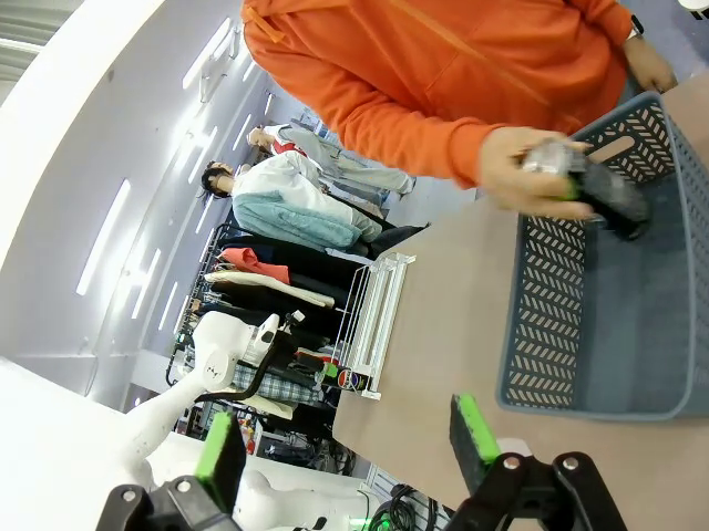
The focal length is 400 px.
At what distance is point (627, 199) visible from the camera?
355mm

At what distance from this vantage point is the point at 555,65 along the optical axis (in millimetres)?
489

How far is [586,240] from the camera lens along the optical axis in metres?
0.48

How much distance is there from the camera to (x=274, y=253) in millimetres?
1718

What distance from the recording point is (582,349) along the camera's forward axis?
1.450ft

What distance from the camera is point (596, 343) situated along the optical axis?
1.402 ft
